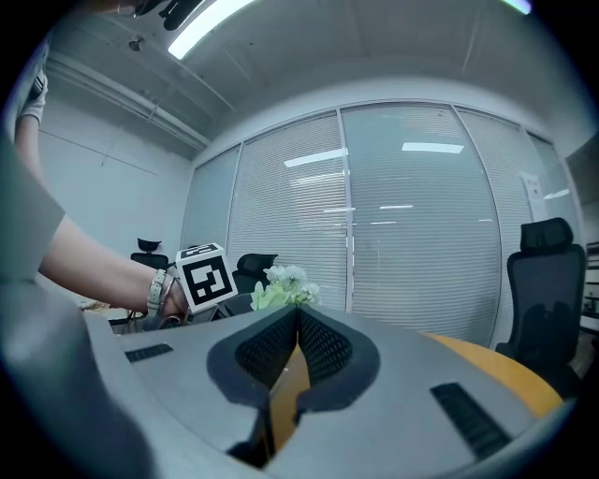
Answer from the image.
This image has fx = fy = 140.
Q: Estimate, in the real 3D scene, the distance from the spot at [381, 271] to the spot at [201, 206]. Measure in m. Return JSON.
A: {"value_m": 2.028}
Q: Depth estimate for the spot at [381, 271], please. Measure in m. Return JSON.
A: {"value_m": 0.770}
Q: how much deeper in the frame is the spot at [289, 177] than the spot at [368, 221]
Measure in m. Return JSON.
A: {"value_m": 0.270}
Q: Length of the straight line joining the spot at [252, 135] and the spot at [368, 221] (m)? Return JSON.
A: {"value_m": 1.548}
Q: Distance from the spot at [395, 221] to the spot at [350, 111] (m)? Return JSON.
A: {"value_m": 1.051}
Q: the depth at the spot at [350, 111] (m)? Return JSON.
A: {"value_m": 0.978}
